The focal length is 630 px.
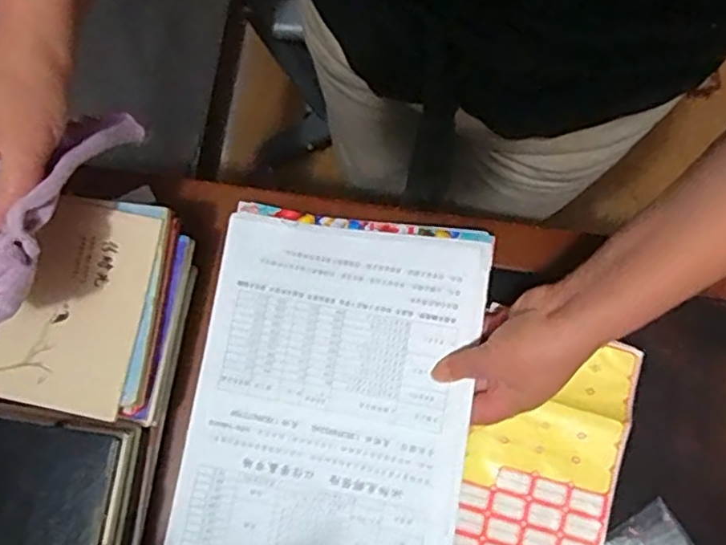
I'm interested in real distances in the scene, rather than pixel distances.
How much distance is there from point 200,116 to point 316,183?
0.30m

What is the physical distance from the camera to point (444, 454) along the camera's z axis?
47.8 cm

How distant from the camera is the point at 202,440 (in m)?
0.49

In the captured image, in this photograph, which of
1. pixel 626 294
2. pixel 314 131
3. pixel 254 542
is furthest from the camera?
pixel 314 131

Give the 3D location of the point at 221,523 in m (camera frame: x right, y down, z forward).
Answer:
(-0.109, 0.193, 0.476)

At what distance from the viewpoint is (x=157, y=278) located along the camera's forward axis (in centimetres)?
42.8

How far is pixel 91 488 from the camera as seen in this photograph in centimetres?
39.6

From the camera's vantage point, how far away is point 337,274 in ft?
1.70

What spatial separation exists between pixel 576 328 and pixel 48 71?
35.2cm

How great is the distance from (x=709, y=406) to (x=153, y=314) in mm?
447

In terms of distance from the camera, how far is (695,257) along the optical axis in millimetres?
379

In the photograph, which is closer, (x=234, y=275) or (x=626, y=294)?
(x=626, y=294)

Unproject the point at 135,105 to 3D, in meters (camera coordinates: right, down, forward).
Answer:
(-0.355, -0.260, 0.966)

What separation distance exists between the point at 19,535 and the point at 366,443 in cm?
24.5

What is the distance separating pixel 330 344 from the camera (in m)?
0.51

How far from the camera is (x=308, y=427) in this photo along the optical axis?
1.627 ft

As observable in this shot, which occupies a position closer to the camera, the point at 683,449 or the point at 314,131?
the point at 683,449

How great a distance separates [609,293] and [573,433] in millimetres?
150

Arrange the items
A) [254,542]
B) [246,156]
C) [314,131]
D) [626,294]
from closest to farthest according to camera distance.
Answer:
1. [626,294]
2. [254,542]
3. [314,131]
4. [246,156]

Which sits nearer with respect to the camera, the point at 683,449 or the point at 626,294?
the point at 626,294

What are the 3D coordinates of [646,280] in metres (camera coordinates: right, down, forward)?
(0.173, 0.005, 0.393)

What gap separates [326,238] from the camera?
525mm

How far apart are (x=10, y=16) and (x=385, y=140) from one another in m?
0.42
